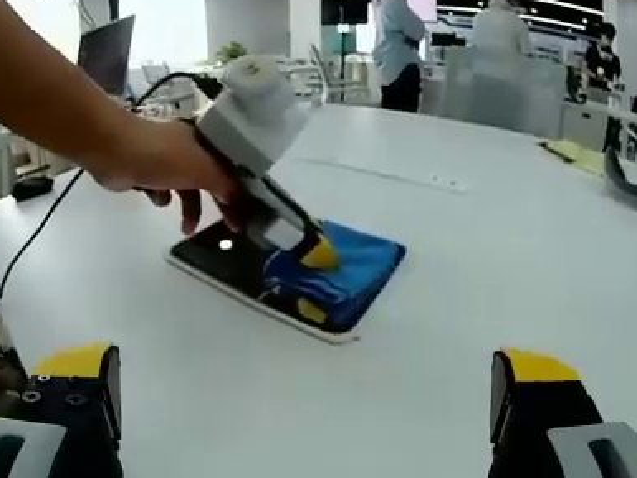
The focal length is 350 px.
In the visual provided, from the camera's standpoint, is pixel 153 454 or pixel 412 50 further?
pixel 412 50

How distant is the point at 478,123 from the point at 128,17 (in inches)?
44.53

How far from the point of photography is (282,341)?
0.897 ft

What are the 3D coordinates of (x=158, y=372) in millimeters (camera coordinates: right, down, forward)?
(-119, 106, 234)

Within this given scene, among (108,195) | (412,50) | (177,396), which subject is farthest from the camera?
(412,50)

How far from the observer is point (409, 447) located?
189 mm

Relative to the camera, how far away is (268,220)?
268 millimetres

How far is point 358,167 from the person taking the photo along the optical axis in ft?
2.04

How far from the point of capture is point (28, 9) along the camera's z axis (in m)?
2.23

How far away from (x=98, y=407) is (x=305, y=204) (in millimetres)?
438

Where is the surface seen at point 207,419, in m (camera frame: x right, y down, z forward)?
(-0.071, 0.124, 0.205)

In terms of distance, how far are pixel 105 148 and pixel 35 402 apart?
0.564 feet

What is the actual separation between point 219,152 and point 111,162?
3.16 inches

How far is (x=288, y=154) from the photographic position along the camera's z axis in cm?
69.7

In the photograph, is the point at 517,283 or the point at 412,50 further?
the point at 412,50

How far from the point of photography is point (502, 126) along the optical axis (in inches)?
39.79

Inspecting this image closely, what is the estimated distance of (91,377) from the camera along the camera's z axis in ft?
0.27

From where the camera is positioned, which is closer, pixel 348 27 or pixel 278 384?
pixel 278 384

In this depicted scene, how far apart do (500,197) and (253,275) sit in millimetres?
412

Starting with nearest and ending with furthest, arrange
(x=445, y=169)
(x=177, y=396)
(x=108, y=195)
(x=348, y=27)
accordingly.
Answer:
(x=177, y=396)
(x=108, y=195)
(x=445, y=169)
(x=348, y=27)

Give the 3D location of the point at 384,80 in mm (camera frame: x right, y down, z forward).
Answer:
(470, -1065, 2172)

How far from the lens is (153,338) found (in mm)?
264

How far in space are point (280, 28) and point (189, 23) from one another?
201.2 centimetres
